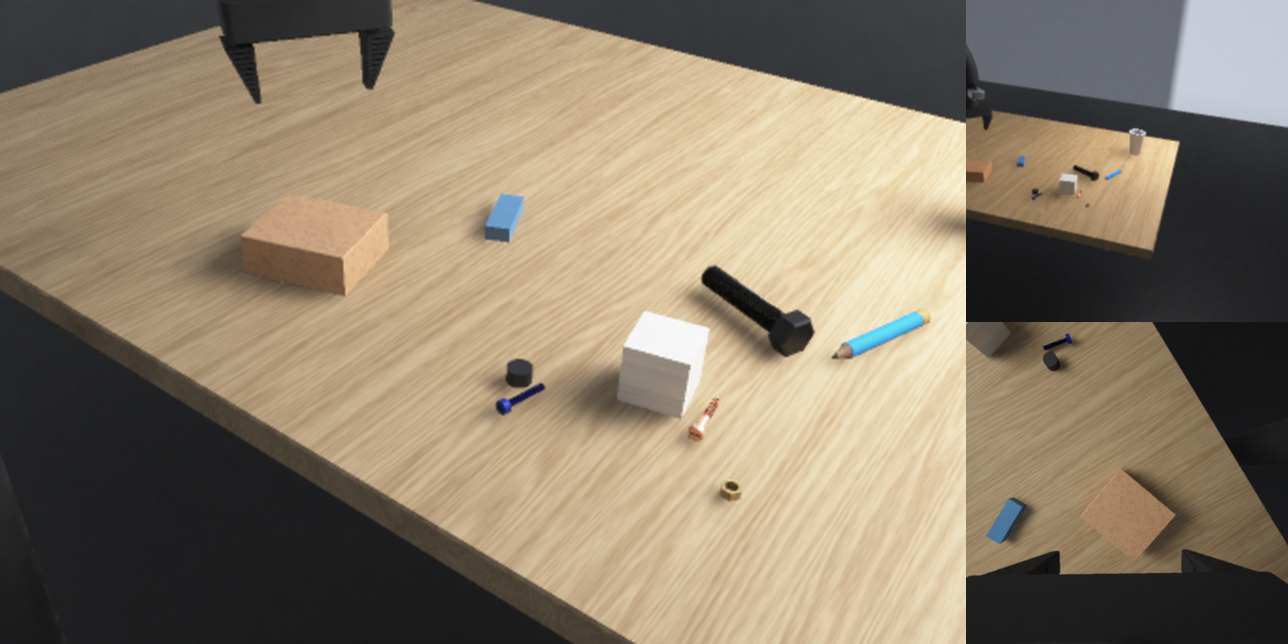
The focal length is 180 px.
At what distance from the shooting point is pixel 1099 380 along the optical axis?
0.866 feet

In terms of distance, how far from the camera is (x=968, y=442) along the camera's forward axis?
0.27m

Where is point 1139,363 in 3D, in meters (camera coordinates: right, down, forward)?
(0.018, -0.172, 0.264)

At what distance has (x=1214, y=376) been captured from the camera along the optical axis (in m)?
1.02

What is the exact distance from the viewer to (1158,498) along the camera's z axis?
0.914ft

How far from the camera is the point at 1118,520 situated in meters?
0.24

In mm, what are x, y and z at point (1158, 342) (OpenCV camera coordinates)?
(45, -201, 262)

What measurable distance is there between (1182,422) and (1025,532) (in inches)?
11.42

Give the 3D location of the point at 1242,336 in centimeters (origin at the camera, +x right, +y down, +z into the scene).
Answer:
(62.6, -79.4, 100.4)

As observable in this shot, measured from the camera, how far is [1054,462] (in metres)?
0.27

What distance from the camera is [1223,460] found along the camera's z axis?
277mm

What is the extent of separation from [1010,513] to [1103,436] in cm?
17.7

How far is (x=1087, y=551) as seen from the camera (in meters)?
0.28

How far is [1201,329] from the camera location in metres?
1.00
